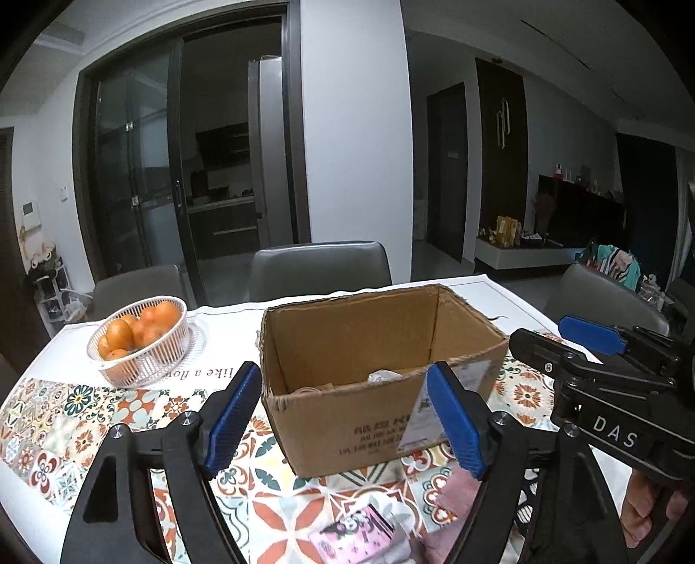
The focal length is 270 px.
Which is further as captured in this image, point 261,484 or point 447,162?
point 447,162

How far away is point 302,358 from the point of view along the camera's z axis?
1.114ft

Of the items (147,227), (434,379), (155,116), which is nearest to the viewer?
(434,379)

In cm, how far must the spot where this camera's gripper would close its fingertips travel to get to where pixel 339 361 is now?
23.0

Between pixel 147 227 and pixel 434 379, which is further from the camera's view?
pixel 147 227

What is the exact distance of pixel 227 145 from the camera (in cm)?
274.7

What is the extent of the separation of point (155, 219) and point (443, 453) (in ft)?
5.738

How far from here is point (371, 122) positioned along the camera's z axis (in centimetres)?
117.4

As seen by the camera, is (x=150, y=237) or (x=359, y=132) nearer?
(x=359, y=132)

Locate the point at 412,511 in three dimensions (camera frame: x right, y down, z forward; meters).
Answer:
(0.071, 0.225, 0.203)

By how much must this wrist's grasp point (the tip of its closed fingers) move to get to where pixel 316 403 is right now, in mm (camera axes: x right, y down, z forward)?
(-21, 45, 56)

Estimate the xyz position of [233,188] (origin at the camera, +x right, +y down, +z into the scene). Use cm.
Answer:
(-143.9, -139.3, 306.8)

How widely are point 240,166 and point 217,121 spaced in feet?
2.348

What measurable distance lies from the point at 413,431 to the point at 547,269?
3058 millimetres

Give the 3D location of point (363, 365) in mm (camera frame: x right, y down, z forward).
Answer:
(27, 99, 367)

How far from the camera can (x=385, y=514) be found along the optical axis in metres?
0.204

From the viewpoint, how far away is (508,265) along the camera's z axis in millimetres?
2111

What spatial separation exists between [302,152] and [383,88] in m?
0.569

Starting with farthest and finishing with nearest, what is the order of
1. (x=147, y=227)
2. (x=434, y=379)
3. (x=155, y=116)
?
(x=147, y=227)
(x=155, y=116)
(x=434, y=379)

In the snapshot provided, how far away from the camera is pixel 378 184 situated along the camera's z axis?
4.374ft

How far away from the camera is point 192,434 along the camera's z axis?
0.067 m

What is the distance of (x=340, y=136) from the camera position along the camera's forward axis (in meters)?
1.188

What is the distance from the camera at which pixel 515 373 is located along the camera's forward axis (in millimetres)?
367

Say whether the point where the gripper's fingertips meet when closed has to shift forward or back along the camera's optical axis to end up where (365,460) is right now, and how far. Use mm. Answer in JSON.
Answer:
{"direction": "forward", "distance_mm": 117}

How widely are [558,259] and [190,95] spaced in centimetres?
478.9

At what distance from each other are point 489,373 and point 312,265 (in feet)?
1.733

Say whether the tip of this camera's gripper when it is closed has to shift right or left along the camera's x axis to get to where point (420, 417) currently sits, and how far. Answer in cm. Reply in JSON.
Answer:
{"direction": "right", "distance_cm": 7.2}
